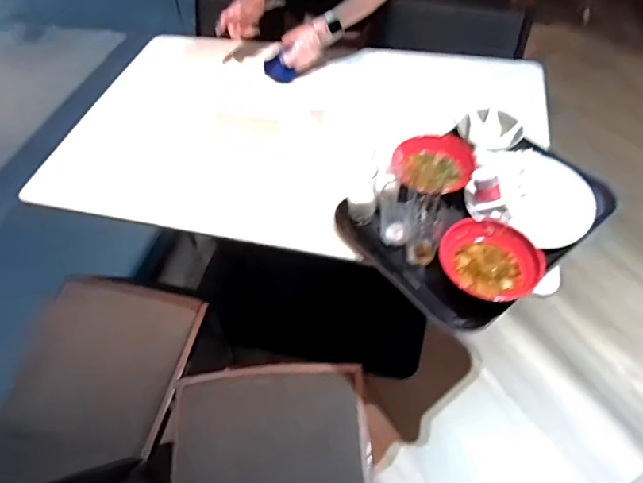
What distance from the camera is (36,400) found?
1.16m

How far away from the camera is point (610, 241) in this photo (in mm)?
1781

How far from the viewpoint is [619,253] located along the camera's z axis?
1763 millimetres

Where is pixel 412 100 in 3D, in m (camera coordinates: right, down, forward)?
(0.232, -0.365, 1.200)

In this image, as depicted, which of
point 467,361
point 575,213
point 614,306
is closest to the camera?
point 575,213

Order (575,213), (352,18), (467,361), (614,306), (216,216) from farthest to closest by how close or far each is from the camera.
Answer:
(614,306) → (467,361) → (352,18) → (216,216) → (575,213)

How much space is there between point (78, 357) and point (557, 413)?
4.516 ft

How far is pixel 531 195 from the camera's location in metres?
0.95

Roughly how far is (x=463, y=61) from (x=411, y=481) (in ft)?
3.92

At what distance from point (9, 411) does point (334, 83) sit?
1.16m

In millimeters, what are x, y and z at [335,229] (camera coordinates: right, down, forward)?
(28, -28, 995)

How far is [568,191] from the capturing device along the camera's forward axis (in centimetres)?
96.2

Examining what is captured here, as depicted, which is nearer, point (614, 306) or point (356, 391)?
point (356, 391)

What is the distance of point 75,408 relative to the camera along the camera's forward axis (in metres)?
1.18

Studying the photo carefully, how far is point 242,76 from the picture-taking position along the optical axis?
138.5cm

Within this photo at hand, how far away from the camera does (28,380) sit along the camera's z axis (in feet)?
3.86

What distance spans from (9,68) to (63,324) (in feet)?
3.75

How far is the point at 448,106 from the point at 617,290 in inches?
42.55

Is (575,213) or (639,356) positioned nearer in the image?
(575,213)

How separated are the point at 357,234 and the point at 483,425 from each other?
826 mm

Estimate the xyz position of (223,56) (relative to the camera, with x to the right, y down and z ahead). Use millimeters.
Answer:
(-322, -608, 1498)

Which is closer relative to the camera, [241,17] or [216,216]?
[216,216]

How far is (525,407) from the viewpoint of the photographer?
1481 mm
